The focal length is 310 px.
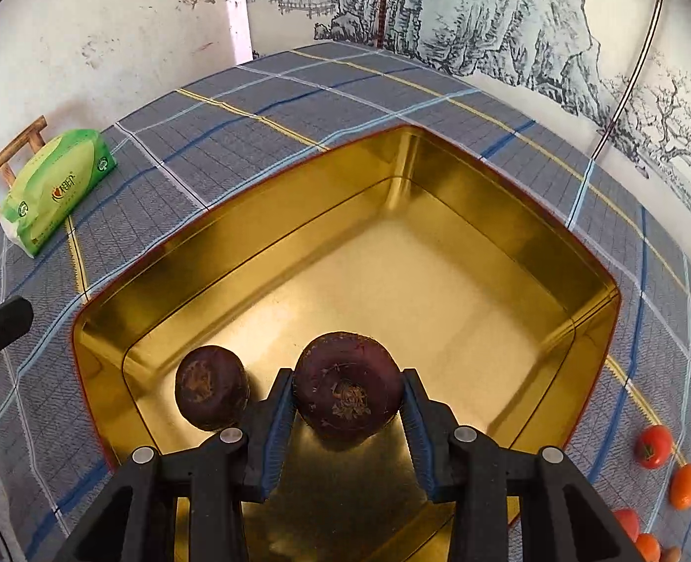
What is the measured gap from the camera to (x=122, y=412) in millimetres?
105

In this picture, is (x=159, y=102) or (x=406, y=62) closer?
(x=159, y=102)

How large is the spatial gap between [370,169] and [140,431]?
0.676 feet

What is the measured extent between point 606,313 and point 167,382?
0.792 feet

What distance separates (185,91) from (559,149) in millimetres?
533

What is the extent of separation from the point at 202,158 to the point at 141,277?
0.539 ft

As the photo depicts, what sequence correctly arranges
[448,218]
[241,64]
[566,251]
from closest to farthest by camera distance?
1. [566,251]
2. [448,218]
3. [241,64]

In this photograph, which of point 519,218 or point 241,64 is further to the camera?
point 241,64

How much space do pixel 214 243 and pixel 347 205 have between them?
0.308 ft

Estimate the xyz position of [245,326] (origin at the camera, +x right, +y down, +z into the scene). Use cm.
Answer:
(-5.3, 2.4, 15.4)

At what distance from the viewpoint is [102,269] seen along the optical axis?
6.68 inches

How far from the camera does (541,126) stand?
0.333 m

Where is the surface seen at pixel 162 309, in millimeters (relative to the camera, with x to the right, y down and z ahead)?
(-101, 14, 146)

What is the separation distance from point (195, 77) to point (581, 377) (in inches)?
44.44

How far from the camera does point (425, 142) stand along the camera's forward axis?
184mm

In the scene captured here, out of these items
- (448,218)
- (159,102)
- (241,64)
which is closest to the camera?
(448,218)

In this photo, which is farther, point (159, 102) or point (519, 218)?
point (159, 102)

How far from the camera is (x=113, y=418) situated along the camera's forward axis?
0.093m

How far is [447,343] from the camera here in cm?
15.3

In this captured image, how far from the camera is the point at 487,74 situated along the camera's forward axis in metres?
0.430

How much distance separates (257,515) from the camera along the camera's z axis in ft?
0.339

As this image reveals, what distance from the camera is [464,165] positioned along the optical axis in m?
0.175

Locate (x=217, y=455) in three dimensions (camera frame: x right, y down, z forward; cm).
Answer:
(-3.3, 4.3, 6.2)
